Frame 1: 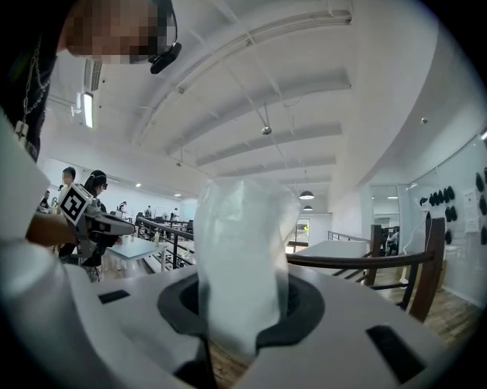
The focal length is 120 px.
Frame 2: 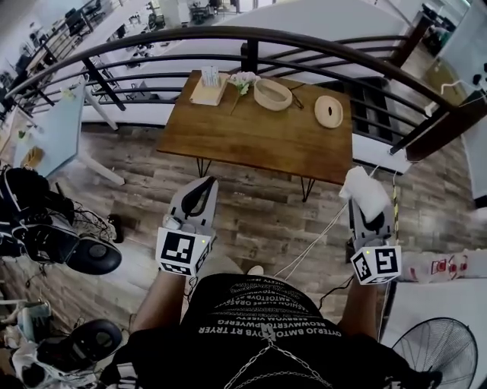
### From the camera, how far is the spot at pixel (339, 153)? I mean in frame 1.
It's about 297 cm away.

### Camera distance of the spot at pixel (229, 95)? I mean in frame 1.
The camera is 188 cm from the spot at pixel (229, 95).

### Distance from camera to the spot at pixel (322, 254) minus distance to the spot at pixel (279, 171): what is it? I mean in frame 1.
-321 cm.

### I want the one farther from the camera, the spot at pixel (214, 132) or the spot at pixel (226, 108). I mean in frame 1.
The spot at pixel (214, 132).

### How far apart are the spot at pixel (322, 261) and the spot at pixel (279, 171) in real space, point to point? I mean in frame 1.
452 cm

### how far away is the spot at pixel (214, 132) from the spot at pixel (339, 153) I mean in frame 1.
I'd say 383 cm.

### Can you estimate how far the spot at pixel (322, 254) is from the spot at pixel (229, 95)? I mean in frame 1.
About 335 cm apart.

